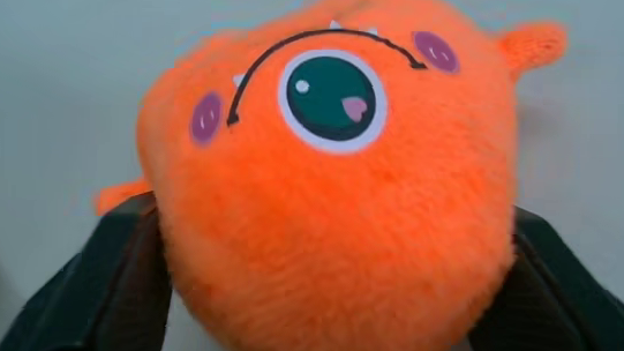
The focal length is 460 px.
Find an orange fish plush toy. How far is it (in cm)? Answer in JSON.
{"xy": [326, 149], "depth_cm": 7.2}
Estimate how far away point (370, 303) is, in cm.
6.3
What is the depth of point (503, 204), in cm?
7.3
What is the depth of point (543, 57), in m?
0.112
